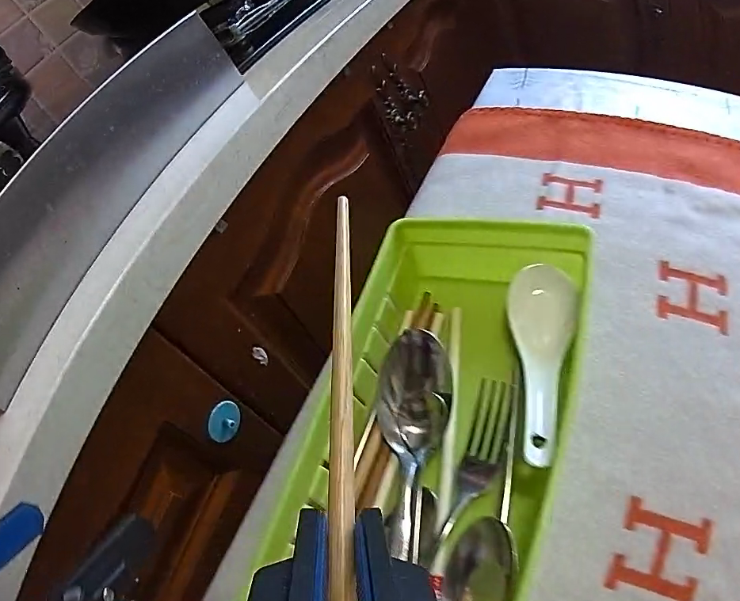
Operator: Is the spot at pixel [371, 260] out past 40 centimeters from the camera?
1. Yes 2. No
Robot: 1.
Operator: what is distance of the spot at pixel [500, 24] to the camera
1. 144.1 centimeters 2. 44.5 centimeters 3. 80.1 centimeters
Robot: 3.
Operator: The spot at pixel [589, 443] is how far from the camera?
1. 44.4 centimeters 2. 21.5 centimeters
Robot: 2.
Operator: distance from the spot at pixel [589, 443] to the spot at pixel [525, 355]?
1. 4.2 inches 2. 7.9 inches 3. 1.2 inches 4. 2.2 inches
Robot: 4.
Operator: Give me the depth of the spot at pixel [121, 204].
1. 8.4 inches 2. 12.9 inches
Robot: 2.
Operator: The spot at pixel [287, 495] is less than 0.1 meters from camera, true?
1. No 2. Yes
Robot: 1.
